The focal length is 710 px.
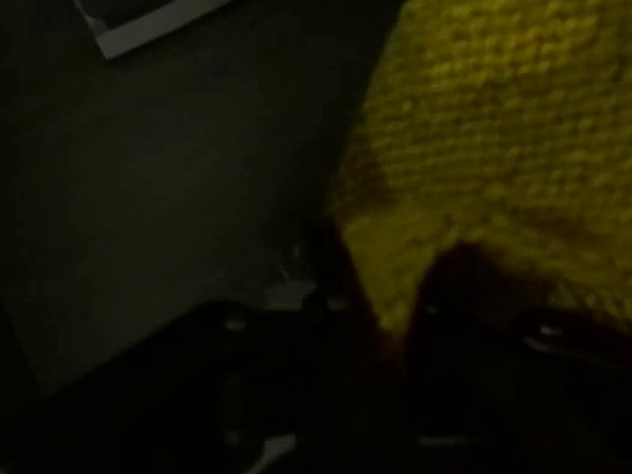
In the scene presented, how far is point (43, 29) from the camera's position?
393mm

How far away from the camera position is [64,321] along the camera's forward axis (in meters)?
0.383

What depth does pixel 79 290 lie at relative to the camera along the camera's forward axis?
1.264 ft

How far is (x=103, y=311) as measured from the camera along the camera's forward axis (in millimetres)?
386

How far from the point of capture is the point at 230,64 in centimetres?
40.7

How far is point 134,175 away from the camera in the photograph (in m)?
0.394

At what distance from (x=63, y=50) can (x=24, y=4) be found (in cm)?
3.7

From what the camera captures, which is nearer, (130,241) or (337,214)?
(337,214)

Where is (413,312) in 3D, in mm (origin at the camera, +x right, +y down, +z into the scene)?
(16, 13, 127)

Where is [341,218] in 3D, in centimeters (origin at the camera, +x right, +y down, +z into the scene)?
(0.5, -0.4, 16.1)

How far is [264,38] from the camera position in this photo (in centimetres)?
41.1

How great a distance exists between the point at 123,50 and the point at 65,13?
0.046m

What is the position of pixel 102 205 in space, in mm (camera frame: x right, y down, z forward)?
(-121, -18, 390)

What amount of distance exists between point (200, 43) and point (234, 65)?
2.4cm

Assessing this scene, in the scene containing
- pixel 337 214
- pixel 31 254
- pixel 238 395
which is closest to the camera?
pixel 238 395

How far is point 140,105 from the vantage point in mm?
398

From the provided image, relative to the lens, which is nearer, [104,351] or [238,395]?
[238,395]

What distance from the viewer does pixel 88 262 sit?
0.387 meters

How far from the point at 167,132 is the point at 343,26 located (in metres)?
0.121

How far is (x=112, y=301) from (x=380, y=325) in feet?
0.951

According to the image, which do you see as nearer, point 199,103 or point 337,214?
point 337,214

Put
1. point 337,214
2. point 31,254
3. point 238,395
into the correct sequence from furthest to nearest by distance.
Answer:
point 31,254
point 337,214
point 238,395

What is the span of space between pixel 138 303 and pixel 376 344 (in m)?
0.293
